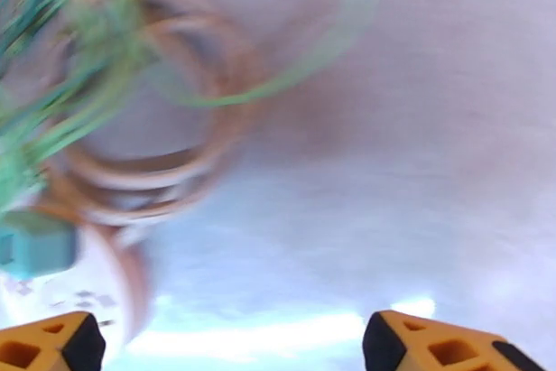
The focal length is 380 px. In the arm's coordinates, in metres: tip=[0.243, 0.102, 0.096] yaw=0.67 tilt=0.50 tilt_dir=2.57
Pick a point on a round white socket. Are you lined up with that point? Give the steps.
Round white socket: pixel (107, 281)
Spot straight below the gripper: (274, 229)
Error right in the image ≈ -0.083 m
Error up in the image ≈ -0.029 m
Image right, in the arm's axes = (cos(yaw), sin(yaw)) = (cos(0.67), sin(0.67)) = (0.784, 0.621)
Image up, in the arm's axes = (-sin(yaw), cos(yaw)) = (-0.621, 0.784)
Move = error right × image right + error up × image up = -0.083 × (0.784, 0.621) + (-0.029) × (-0.621, 0.784) = (-0.047, -0.074) m
New position = tip + move = (0.243, 0.102) + (-0.047, -0.074) = (0.196, 0.028) m
Distance to move = √((-0.047)² + (-0.074)²) = 0.088 m
Lined up (within 0.02 m)? 0.088 ≥ 0.02, so no
